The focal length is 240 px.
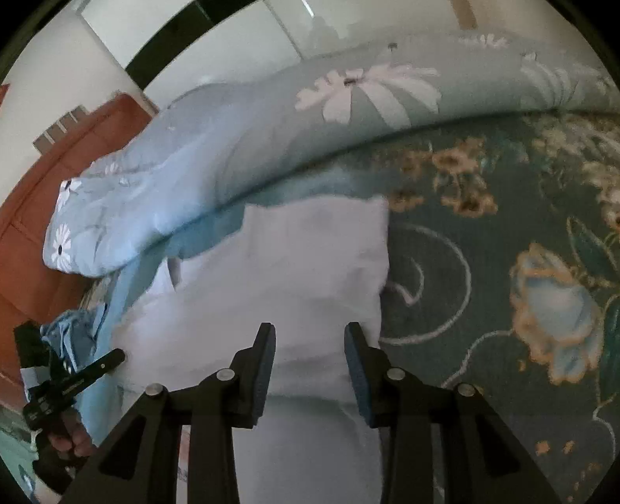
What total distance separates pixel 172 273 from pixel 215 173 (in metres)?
0.15

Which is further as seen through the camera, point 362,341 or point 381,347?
point 381,347

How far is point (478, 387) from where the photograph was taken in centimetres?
8.2

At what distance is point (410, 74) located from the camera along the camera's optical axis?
202 millimetres

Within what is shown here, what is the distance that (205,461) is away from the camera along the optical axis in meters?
0.04

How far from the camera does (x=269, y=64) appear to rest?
1071mm

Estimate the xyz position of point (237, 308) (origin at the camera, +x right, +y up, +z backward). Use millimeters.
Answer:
(-58, -45, -184)

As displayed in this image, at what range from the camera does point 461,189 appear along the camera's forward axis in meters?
0.16

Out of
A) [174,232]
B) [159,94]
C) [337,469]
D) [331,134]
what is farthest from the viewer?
[159,94]

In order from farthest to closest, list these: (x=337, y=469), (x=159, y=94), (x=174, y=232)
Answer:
(x=159, y=94)
(x=174, y=232)
(x=337, y=469)

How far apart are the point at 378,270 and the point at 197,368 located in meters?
0.16

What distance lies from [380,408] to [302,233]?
0.490ft

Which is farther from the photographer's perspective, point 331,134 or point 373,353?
point 331,134

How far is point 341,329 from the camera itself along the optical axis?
0.437 ft

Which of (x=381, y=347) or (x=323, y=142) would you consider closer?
(x=381, y=347)

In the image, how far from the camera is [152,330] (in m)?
0.23

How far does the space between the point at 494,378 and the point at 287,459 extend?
120 millimetres

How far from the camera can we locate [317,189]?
24.2cm

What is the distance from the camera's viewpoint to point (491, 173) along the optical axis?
0.492 ft

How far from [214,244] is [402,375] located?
26.1cm

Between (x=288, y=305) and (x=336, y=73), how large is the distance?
1.319ft

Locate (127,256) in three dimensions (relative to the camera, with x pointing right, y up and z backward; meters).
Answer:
(-0.422, -0.004, -0.436)

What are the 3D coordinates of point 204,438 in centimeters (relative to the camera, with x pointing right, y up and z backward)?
(-2.9, -5.1, -4.6)
